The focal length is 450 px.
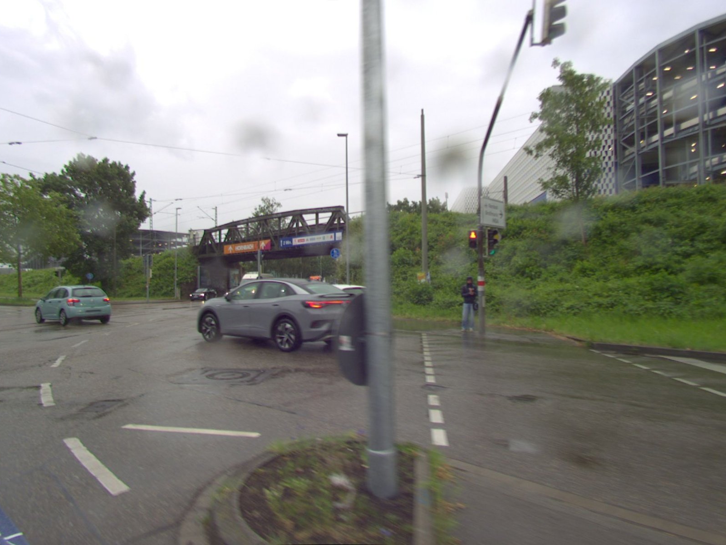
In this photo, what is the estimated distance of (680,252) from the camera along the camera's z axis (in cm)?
1963

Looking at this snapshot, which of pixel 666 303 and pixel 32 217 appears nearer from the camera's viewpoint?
pixel 666 303

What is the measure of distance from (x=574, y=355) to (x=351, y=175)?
15.3 m

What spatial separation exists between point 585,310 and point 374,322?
31.1 ft

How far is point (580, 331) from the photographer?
12.7m

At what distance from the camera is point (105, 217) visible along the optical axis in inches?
2158

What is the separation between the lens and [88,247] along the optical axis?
5167cm

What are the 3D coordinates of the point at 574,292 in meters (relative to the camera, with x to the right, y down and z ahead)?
(7.73, 0.71, 17.12)

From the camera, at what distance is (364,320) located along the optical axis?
9.59 metres

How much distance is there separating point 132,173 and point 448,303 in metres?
53.9

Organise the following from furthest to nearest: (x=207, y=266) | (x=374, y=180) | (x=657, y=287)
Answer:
(x=207, y=266)
(x=657, y=287)
(x=374, y=180)

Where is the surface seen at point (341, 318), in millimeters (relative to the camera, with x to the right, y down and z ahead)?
(-444, 886, 9067)

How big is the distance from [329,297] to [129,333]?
788 cm

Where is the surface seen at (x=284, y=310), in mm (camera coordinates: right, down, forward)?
(-1710, 801, 9723)

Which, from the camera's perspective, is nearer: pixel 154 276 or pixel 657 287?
pixel 657 287

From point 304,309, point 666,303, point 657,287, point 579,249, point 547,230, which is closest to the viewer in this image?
point 304,309

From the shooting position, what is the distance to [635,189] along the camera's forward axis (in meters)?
65.3

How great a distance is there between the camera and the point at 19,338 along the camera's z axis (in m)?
12.2

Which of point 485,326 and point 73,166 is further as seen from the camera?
point 73,166

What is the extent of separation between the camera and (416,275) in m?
25.0

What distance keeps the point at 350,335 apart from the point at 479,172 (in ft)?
24.8

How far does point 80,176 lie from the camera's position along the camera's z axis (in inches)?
2052

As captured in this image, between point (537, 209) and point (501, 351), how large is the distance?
42.8 ft
